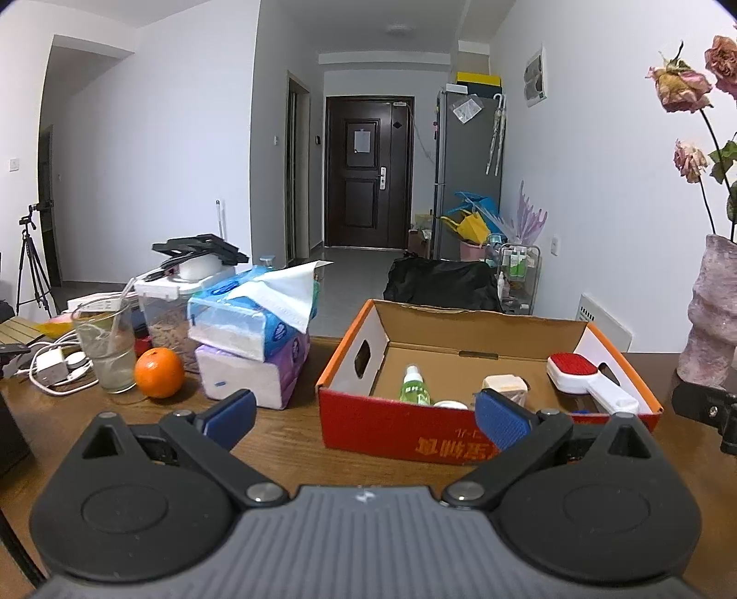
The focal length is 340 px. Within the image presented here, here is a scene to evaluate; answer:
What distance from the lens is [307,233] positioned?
3908 mm

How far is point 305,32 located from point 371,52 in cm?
98.2

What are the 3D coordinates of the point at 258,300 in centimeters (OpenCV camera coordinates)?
(-10.9, -0.7, 33.1)

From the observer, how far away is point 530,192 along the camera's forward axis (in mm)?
1945

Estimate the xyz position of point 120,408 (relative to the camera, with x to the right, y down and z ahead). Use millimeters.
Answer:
(-296, 120, 322)

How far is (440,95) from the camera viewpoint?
2434 mm

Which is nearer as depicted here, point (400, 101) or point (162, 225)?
point (162, 225)

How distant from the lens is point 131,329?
359 millimetres

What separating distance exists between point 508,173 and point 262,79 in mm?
2124

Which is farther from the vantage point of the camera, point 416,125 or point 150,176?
point 416,125

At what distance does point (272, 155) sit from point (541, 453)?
3161 mm

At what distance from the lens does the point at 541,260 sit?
178.8cm

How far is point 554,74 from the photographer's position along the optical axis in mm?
1355

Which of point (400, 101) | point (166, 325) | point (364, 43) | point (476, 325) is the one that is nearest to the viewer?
point (166, 325)

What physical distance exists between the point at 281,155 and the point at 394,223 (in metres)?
1.981

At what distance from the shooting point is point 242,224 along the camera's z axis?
250.6 centimetres

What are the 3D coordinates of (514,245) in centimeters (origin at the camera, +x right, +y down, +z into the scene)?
(82.5, -34.6, 179.2)

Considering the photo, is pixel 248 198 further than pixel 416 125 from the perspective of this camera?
No

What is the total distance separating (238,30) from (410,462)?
303.3cm

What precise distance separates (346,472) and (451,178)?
109.09 inches

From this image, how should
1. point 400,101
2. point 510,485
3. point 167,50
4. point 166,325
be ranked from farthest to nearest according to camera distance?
point 400,101, point 167,50, point 166,325, point 510,485

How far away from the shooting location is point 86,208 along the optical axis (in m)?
2.521

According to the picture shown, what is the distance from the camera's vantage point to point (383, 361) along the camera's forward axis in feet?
1.505
